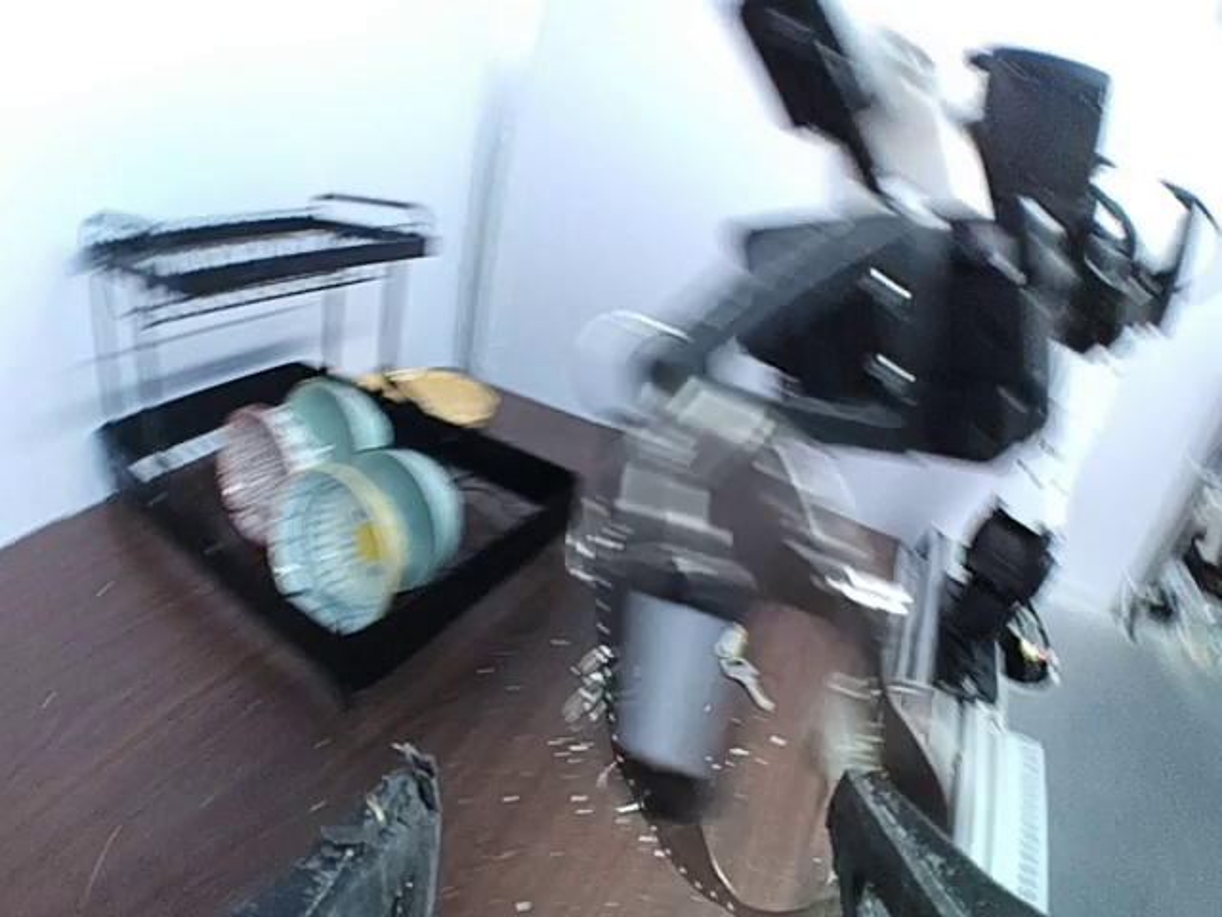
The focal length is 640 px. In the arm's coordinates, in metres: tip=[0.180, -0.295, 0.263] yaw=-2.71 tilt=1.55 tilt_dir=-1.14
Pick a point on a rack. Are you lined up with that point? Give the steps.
Rack: at (180, 272)
Spot straight below the gripper: below the image
Offset right in the image ≈ -0.303 m
Offset up in the image ≈ 0.288 m
Image right, in the arm's axes = (cos(yaw), sin(yaw)) = (cos(-2.71), sin(-2.71)) = (-0.908, -0.418)
Image up, in the arm's axes = (-sin(yaw), cos(yaw)) = (0.418, -0.908)
Move = offset right * image right + offset up * image up = -0.303 * (-0.908, -0.418) + 0.288 * (0.418, -0.908) = (0.396, -0.135) m
Target = tip + move = (0.180, -0.295) + (0.396, -0.135) = (0.576, -0.430) m
Distance to move = sqrt(0.396^2 + (-0.135)^2) = 0.418 m
Lined up (within 0.02 m)? 0.418 >= 0.02, so no
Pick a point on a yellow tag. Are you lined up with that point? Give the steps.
Yellow tag: at (367, 535)
Spot straight below the gripper: below the image
Offset right in the image ≈ -0.162 m
Offset up in the image ≈ 0.291 m
Image right, in the arm's axes = (cos(yaw), sin(yaw)) = (cos(-2.71), sin(-2.71)) = (-0.908, -0.418)
Image up, in the arm's axes = (-sin(yaw), cos(yaw)) = (0.418, -0.908)
Move = offset right * image right + offset up * image up = -0.162 * (-0.908, -0.418) + 0.291 * (0.418, -0.908) = (0.269, -0.197) m
Target = tip + move = (0.180, -0.295) + (0.269, -0.197) = (0.449, -0.492) m
Distance to move = sqrt(0.269^2 + (-0.197)^2) = 0.333 m
Lined up (within 0.02 m)? 0.333 >= 0.02, so no
